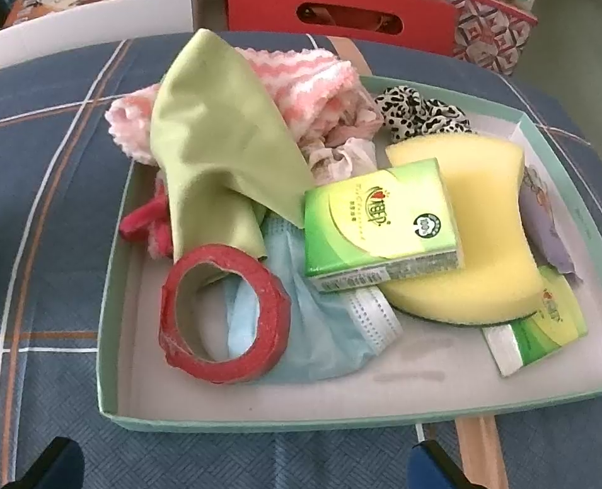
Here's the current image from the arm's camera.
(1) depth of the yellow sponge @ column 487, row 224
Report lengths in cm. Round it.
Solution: 16 centimetres
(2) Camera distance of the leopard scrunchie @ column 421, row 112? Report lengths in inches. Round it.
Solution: 10 inches
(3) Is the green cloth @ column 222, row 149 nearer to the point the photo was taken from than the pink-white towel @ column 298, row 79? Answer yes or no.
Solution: yes
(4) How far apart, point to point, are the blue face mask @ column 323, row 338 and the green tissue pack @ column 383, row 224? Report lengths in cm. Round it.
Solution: 5 centimetres
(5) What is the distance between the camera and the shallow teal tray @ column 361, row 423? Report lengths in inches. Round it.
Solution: 6 inches
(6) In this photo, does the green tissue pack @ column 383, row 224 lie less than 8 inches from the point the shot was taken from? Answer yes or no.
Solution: yes
